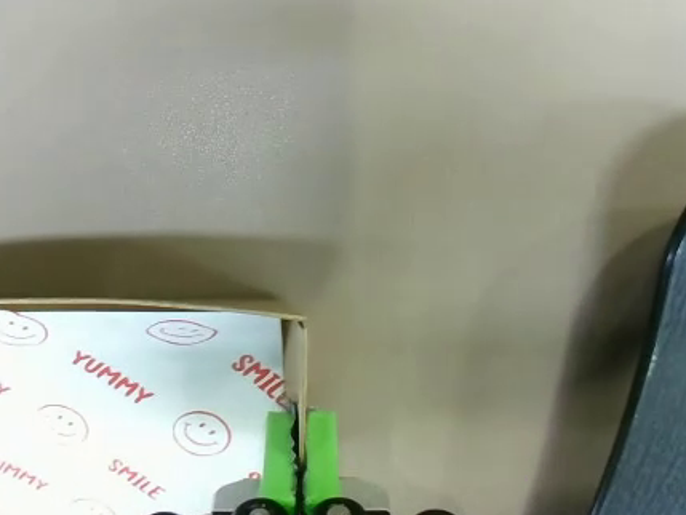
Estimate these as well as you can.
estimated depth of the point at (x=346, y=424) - 157 mm
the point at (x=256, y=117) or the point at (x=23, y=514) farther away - the point at (x=23, y=514)
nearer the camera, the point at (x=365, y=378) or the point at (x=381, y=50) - the point at (x=381, y=50)
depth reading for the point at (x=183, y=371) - 142 mm
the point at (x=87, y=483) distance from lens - 159 mm
